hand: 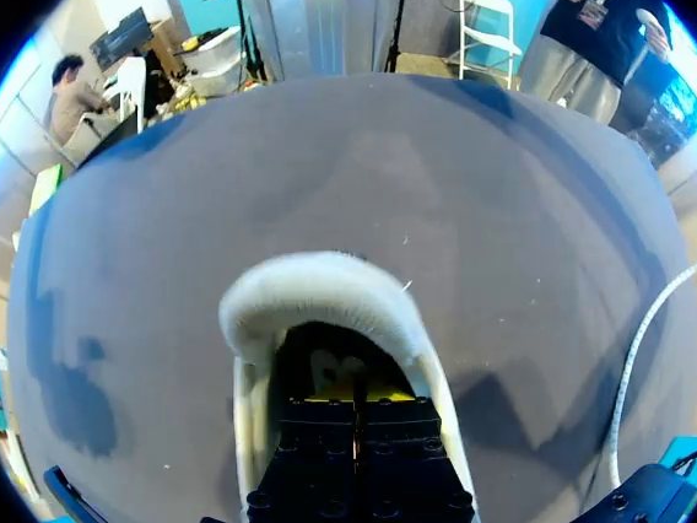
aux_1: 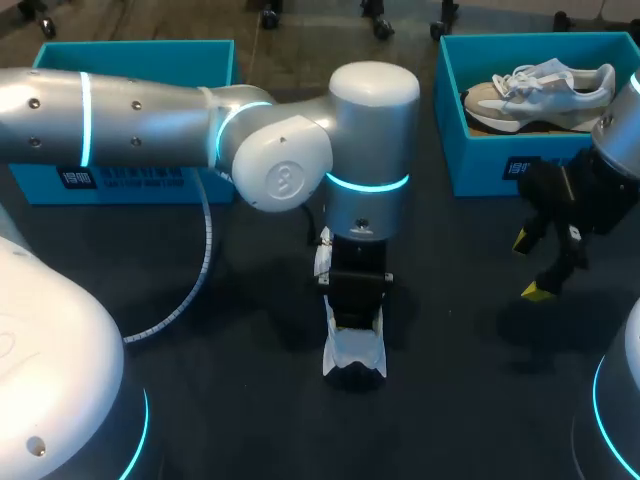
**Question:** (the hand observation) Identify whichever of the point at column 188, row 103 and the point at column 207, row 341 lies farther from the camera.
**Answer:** the point at column 188, row 103

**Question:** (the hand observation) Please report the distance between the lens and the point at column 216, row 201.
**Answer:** approximately 198 millimeters

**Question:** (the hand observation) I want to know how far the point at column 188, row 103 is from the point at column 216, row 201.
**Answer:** approximately 2078 millimeters

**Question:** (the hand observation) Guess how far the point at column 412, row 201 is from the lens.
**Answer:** approximately 193 millimeters

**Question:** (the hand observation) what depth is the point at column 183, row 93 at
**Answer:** approximately 1501 millimeters

